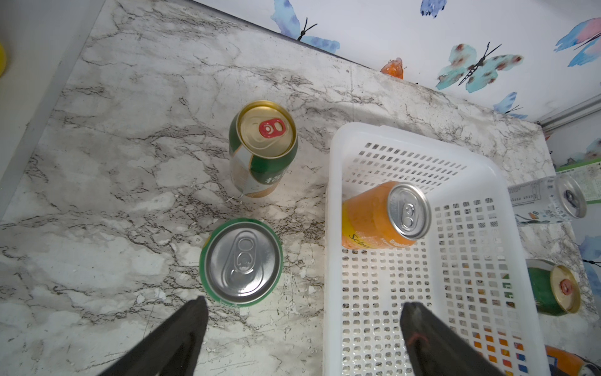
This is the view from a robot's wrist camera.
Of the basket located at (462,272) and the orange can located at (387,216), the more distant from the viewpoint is the basket.
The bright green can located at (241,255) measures 0.060 metres across.
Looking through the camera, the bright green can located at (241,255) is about 0.155 metres away.
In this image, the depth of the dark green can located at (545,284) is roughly 0.256 metres.
